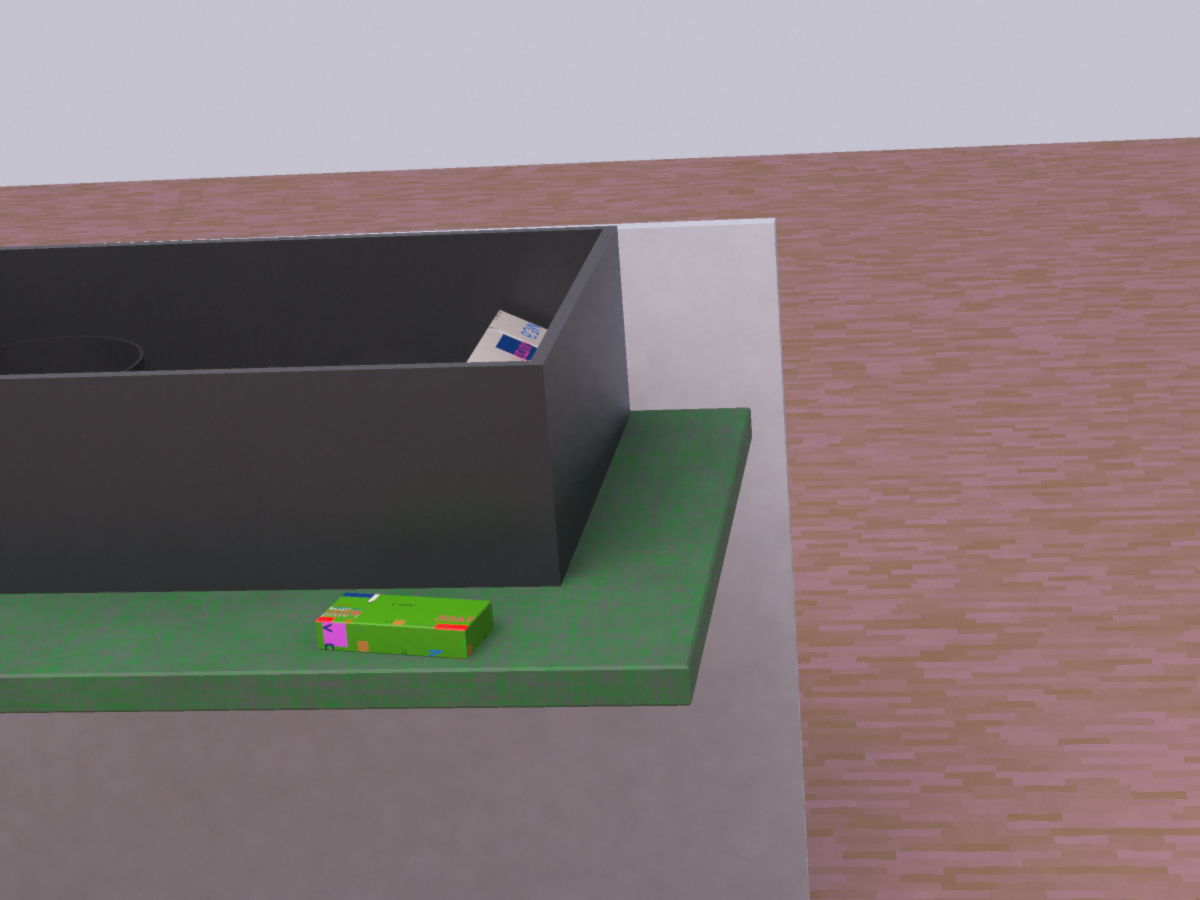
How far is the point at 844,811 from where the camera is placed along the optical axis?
3140mm

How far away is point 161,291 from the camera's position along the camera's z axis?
2316 millimetres

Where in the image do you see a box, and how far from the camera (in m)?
[405,625], 1.821 m

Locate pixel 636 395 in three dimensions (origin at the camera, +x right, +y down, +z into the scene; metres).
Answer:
(0.035, -0.053, 2.564)

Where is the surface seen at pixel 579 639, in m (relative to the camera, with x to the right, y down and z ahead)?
(-0.014, 0.132, 1.834)

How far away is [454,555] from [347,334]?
42.7 centimetres

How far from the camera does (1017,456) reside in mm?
4292

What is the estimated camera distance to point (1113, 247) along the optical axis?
5.478 m

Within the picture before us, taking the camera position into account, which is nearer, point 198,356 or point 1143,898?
point 198,356

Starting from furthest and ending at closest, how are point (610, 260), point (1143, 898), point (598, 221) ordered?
1. point (598, 221)
2. point (1143, 898)
3. point (610, 260)

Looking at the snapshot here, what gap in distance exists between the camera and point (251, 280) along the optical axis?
7.550ft

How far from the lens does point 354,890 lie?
109.66 inches

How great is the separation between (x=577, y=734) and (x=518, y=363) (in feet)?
2.896

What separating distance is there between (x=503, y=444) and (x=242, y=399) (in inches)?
7.63

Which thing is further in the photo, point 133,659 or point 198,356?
point 198,356

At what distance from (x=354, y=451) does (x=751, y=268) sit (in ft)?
2.276

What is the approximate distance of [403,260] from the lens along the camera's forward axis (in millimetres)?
2276

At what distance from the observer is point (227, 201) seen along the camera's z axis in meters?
6.470
